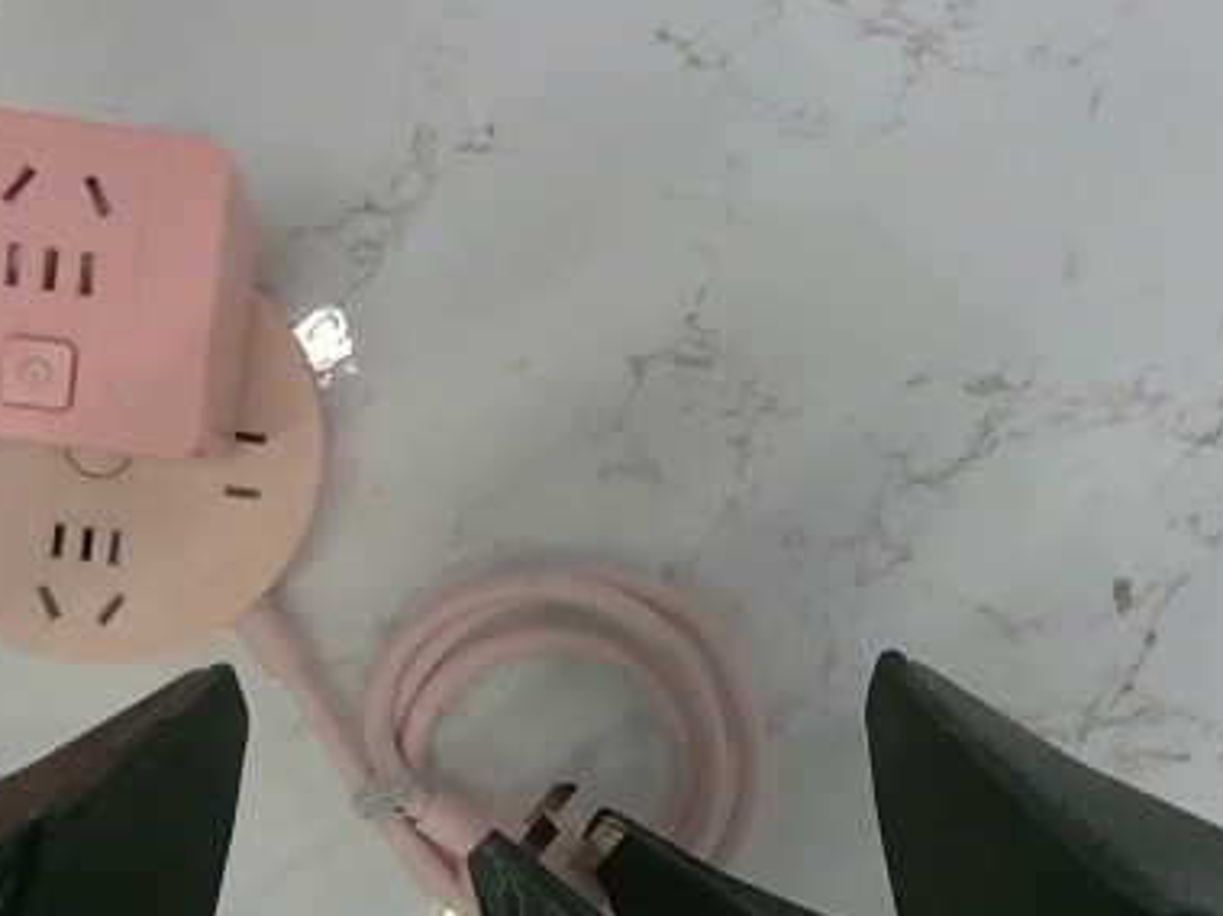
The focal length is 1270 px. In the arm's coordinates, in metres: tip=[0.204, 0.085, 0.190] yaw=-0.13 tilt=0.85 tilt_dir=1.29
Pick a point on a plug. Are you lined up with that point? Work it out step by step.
Plug: at (69, 262)
Going straight down, the gripper lands at: (440, 582)
Error right in the image ~ -0.073 m
Error up in the image ~ 0.066 m
Image right, in the arm's axes = (cos(yaw), sin(yaw)) = (cos(-0.13), sin(-0.13)) = (0.992, -0.130)
Image up, in the arm's axes = (-sin(yaw), cos(yaw)) = (0.130, 0.992)
Move = error right * image right + error up * image up = -0.073 * (0.992, -0.130) + 0.066 * (0.130, 0.992) = (-0.064, 0.075) m
Goal = tip + move = (0.204, 0.085) + (-0.064, 0.075) = (0.140, 0.160) m
Length of the move = sqrt((-0.064)**2 + 0.075**2) = 0.099 m
Lined up (within 0.02 m)? 0.099 >= 0.02, so no
